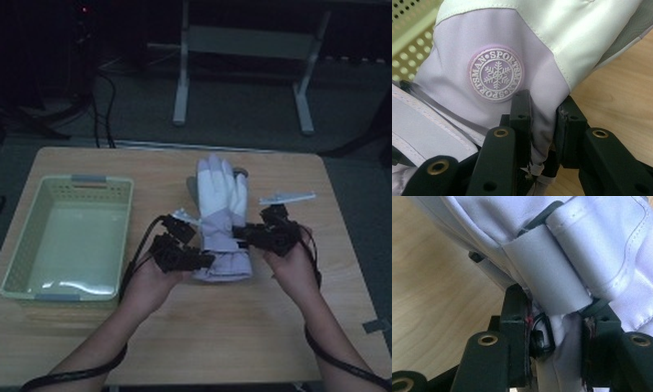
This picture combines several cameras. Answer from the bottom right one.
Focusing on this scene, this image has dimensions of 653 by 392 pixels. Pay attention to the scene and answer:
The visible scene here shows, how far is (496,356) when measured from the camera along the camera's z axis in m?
0.065

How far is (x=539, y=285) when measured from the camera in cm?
8.1

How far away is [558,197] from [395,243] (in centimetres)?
16.5

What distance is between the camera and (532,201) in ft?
0.263

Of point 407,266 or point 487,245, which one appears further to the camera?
point 407,266

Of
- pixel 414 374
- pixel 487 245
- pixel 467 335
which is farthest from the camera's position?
pixel 467 335

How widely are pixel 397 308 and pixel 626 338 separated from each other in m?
0.164

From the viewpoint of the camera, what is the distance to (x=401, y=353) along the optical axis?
16.9cm

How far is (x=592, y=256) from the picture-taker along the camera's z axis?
74 millimetres

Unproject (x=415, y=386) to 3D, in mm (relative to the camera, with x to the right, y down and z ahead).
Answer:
(-26, 22, 58)

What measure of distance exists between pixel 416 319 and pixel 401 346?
0.021m

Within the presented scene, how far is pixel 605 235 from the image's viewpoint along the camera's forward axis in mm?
77

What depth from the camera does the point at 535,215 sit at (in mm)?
81

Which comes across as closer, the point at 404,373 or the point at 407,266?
the point at 404,373

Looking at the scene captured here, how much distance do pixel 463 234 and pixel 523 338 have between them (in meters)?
0.043

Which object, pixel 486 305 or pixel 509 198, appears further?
pixel 486 305

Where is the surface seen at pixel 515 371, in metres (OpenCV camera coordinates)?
(-0.002, 0.026, 0.079)

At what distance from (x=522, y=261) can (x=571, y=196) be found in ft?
0.095

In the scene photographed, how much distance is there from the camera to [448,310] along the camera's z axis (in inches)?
7.48

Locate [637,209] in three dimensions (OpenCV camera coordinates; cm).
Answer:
(4.2, -3.1, 8.6)

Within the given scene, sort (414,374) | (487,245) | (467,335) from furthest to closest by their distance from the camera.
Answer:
(467,335)
(487,245)
(414,374)

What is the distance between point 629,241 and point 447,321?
0.147 metres

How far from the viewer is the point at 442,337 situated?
0.593 ft
